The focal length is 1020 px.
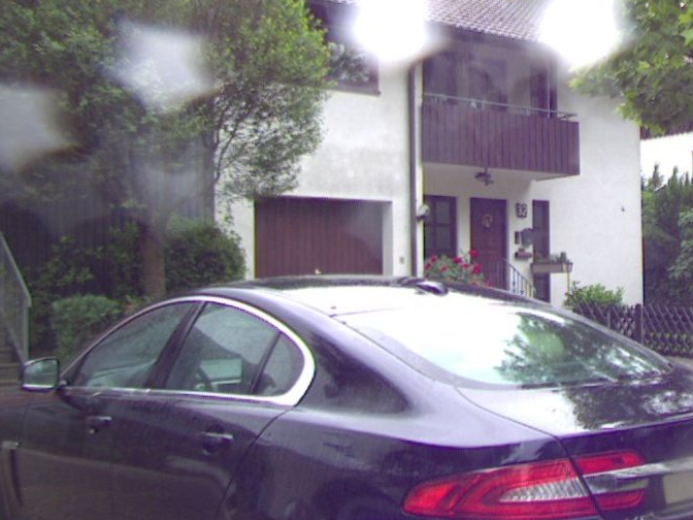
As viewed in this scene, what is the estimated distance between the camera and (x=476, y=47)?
19.8 metres

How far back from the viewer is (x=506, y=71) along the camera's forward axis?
20.2 metres

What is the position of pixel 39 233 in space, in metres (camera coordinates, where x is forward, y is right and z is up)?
(14.47, -3.96, 0.34)

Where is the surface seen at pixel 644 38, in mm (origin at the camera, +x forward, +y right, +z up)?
(6989, 2095, 1505)

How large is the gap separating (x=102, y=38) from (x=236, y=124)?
247 cm

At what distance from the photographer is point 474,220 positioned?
19869mm

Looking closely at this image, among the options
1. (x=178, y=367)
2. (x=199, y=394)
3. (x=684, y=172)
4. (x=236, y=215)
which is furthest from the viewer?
(x=684, y=172)

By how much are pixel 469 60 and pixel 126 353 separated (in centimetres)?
1598

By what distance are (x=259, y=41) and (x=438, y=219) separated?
760 cm

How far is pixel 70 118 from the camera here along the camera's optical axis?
1323cm

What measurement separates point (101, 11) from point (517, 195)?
35.7 feet

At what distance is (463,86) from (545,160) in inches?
86.3

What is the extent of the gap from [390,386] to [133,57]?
793 centimetres

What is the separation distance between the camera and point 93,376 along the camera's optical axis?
4.95 m

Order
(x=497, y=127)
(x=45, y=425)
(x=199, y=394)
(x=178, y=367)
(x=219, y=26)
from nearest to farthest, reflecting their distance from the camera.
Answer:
(x=199, y=394), (x=178, y=367), (x=45, y=425), (x=219, y=26), (x=497, y=127)

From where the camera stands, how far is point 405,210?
17.4 metres

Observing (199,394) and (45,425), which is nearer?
(199,394)

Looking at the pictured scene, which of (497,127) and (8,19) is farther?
(497,127)

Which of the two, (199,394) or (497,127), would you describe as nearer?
(199,394)

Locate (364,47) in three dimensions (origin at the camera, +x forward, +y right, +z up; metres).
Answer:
(17.22, 0.35, 3.40)

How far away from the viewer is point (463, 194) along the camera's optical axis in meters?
19.6

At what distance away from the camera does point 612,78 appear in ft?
26.5

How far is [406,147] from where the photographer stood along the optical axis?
17410mm
